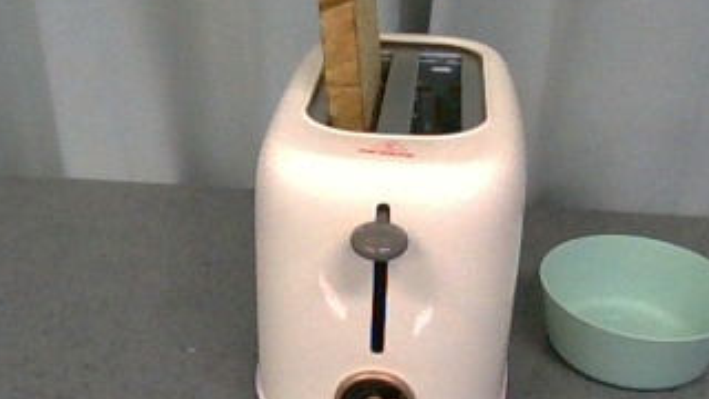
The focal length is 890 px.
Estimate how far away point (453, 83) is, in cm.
49.8
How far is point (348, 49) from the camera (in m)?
0.42
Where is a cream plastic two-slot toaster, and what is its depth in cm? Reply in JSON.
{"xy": [386, 227], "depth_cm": 36.9}
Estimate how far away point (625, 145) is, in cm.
70.1
